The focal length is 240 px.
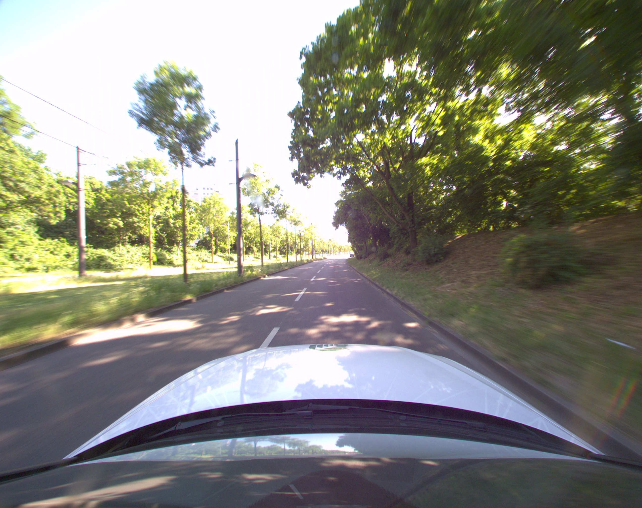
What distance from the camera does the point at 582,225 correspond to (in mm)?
6653

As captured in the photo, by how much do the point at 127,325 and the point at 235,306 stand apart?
2475mm

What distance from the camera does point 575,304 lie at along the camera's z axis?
3916 millimetres

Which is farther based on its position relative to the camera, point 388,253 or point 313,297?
point 388,253

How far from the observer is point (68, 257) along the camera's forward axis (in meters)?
23.7

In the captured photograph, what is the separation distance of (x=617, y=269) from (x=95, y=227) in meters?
47.6

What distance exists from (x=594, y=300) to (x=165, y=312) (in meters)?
8.99

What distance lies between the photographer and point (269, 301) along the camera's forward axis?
25.7 ft

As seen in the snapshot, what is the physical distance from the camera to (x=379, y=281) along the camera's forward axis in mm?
11233

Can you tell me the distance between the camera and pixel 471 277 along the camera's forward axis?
23.9 ft

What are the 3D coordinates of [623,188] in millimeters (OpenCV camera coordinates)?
(7445, -1564, 5995)

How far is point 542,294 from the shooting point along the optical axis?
4630mm

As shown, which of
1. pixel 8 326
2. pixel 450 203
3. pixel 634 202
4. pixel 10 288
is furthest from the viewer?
pixel 450 203

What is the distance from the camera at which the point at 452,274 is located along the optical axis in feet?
27.4

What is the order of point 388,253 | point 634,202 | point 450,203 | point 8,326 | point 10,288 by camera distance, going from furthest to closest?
point 388,253 > point 450,203 > point 10,288 > point 634,202 > point 8,326

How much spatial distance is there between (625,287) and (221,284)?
1141cm

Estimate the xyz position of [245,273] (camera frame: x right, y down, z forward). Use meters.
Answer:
(-5.24, 1.37, 15.76)

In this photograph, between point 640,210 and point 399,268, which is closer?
point 640,210

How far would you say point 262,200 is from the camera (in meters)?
18.8

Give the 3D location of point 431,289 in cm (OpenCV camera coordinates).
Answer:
(340, 118, 770)

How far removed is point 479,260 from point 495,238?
1803 mm

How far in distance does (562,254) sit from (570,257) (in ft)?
1.43

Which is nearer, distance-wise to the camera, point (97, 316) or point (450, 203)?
point (97, 316)
